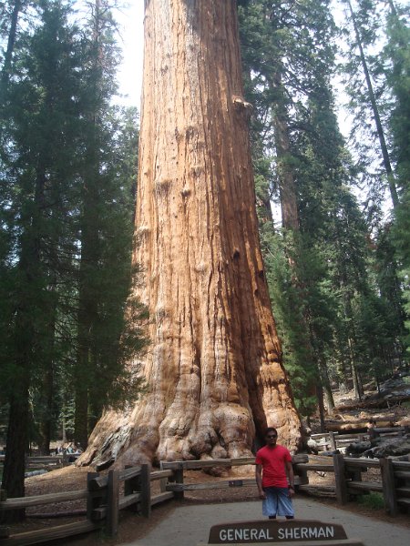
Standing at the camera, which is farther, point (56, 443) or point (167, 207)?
point (56, 443)

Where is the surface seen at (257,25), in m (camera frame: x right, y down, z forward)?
(2.21, -10.43, 21.19)

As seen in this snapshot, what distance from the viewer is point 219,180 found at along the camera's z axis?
37.9 ft

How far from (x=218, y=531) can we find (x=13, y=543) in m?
2.16

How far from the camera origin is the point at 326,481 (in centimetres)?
920

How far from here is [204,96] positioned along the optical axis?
12.1 metres

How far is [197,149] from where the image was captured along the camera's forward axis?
1155 centimetres

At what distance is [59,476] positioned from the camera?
1011cm

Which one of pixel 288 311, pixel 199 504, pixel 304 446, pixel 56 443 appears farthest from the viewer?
pixel 56 443

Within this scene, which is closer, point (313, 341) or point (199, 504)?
point (199, 504)

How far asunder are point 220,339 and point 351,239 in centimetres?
2282

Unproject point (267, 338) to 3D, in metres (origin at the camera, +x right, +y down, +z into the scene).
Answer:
(1.36, 1.44, 10.99)

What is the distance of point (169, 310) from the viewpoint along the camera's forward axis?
10.6 meters

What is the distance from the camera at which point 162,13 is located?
13023mm

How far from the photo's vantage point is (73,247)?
7371mm

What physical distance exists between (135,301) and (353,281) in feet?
112

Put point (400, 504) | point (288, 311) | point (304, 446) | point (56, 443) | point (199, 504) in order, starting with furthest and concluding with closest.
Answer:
point (56, 443) > point (288, 311) > point (304, 446) > point (199, 504) > point (400, 504)

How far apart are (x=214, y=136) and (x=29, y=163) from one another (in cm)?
559

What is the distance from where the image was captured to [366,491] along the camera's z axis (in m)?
7.45

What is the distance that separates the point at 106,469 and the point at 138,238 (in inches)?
192

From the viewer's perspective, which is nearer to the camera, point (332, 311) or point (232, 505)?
point (232, 505)

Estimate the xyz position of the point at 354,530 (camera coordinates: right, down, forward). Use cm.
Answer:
(170, 294, 571)

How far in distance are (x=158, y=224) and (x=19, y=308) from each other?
5611 millimetres
